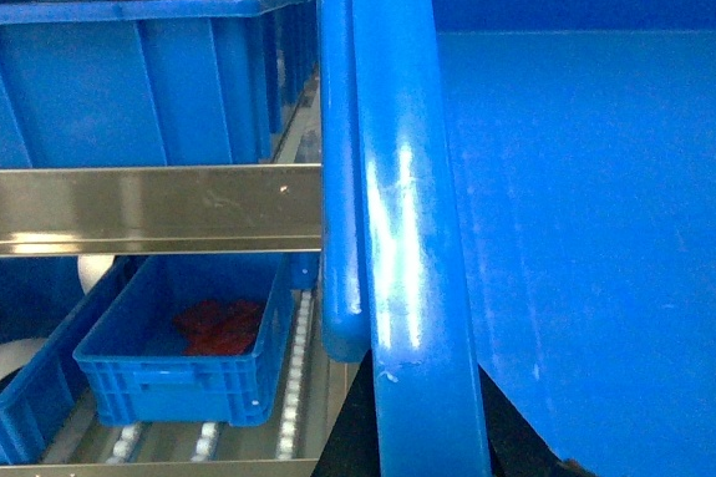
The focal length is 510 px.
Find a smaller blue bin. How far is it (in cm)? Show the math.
Position in the image: (141, 376)
Opposite edges: (85, 340), (287, 340)
Size in pixels = 287 − 85 = 202 px
Actual size ≈ 35.0 cm
Depth = focal length × actual size ÷ size in pixels = 510 × 35.0 ÷ 202 = 88.4 cm
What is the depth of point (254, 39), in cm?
45.4
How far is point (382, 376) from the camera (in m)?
0.073
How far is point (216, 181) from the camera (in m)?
0.496
